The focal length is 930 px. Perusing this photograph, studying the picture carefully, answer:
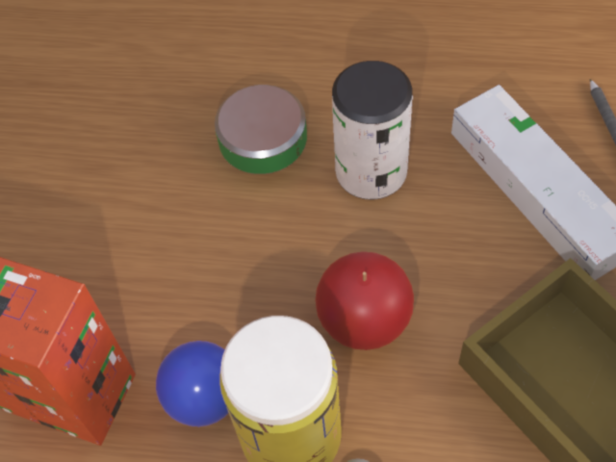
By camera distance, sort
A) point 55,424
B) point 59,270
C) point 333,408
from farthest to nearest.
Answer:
point 59,270 → point 55,424 → point 333,408

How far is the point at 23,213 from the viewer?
33.88 inches

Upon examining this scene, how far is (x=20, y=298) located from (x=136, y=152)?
291mm

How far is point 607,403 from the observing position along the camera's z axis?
2.413 feet

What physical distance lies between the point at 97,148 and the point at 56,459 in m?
0.30

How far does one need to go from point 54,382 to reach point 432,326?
317 millimetres

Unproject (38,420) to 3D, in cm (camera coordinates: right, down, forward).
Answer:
(-21.8, 15.2, 74.4)

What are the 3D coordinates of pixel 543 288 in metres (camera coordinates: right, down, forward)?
(0.188, 0.046, 0.743)

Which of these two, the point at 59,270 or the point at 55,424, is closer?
the point at 55,424

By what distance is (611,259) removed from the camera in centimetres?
77.3

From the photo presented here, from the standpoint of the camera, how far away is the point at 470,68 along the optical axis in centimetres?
91.9

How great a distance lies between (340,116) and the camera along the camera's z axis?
2.490 feet

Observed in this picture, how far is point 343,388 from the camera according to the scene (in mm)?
757

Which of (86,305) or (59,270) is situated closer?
(86,305)

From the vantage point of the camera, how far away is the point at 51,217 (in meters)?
0.86

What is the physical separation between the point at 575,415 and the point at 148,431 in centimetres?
34.0

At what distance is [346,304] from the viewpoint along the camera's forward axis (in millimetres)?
720
